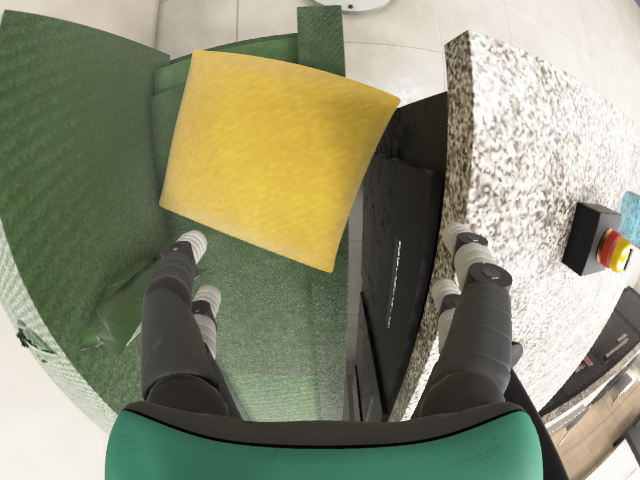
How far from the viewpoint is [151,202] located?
528 millimetres

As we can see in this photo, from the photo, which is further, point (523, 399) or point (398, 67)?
point (398, 67)

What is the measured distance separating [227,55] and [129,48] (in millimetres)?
271

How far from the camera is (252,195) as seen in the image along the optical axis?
45.0 cm

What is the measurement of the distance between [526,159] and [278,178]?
386 millimetres

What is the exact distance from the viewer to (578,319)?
0.317 meters

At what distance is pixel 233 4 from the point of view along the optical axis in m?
0.771

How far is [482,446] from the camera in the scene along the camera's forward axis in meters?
0.020

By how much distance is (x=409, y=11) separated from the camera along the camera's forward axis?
779 millimetres

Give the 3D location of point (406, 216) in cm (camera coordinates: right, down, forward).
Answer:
(17.2, -4.7, 46.9)

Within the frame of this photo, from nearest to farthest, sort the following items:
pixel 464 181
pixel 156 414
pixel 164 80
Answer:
pixel 156 414, pixel 464 181, pixel 164 80

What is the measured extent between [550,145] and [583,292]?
35.0 centimetres

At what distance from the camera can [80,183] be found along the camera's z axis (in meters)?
0.293

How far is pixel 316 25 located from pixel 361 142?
304 mm

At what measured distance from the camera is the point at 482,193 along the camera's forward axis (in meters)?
0.224

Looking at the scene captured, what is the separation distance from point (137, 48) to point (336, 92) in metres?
0.525

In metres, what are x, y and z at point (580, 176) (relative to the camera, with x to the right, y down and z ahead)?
(0.375, -0.091, 0.202)

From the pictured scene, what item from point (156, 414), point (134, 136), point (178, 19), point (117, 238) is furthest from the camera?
point (178, 19)

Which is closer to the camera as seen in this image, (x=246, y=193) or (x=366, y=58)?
(x=246, y=193)

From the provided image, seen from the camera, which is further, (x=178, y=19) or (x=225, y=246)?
(x=178, y=19)

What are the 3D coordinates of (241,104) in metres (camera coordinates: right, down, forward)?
(-0.144, -0.249, 0.390)

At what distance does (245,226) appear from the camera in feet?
1.632

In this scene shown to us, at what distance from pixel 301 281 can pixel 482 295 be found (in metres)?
0.626
